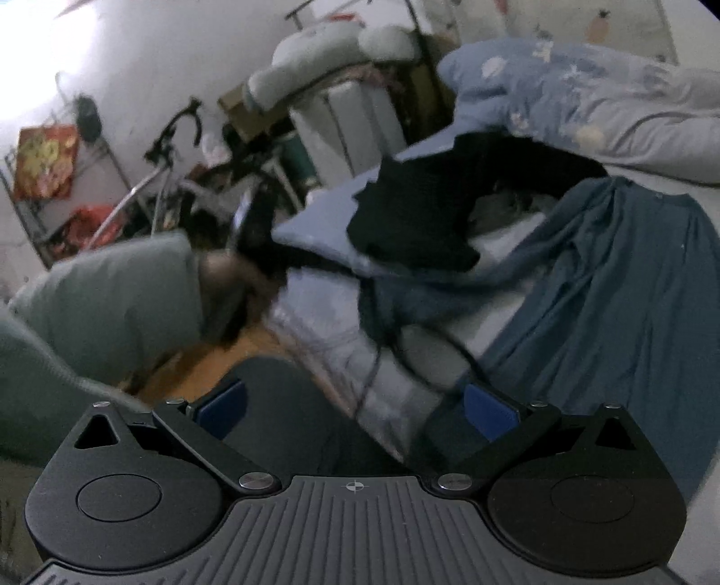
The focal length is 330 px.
How far off is the spot at pixel (410, 539) from the spot at pixel (283, 24), in centimeters? Answer in JSON.
Answer:
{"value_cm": 235.9}
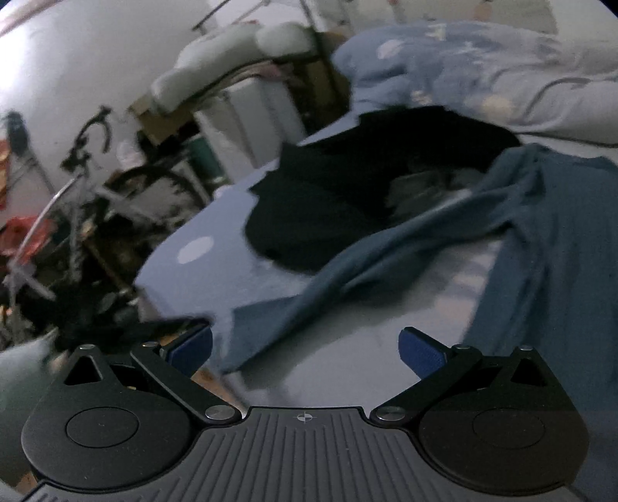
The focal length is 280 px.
How far off is the spot at pixel (82, 159) from the spot at pixel (284, 100), in centimeters? Answer in JSON.
Answer:
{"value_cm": 96.4}
